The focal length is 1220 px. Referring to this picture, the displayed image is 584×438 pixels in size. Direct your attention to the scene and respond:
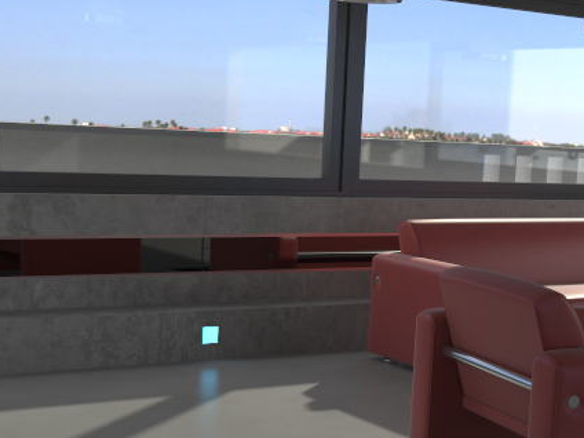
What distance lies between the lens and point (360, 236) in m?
8.28

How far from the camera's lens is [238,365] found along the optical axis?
23.8ft

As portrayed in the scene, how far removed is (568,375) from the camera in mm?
4335

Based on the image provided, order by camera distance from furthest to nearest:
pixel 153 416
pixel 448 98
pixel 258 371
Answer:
pixel 448 98 > pixel 258 371 > pixel 153 416

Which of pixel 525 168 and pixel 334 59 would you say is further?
pixel 525 168

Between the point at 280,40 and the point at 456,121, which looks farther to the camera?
the point at 456,121

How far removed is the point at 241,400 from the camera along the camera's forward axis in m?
6.37

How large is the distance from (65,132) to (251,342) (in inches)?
65.7

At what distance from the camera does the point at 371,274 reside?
8357 mm

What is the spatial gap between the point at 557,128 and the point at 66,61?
3885mm

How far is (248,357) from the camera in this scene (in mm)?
7525

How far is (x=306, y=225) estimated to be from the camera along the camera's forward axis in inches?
317

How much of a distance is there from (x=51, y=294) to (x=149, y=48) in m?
1.59

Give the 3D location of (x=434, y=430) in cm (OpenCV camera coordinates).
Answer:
(63, 93, 529)

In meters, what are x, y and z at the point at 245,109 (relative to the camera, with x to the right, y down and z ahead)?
(-0.29, -0.69, 7.92)

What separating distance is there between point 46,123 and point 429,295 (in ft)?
7.99

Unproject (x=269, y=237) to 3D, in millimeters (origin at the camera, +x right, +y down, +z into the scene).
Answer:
(-144, 123, 7920)

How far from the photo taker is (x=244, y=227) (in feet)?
25.7

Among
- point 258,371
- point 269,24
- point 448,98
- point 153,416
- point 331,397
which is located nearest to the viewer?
point 153,416

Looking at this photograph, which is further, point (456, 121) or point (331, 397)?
point (456, 121)

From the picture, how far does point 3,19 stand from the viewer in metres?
7.10

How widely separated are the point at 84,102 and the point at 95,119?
0.12 meters

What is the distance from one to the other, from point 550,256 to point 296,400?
2.43 meters
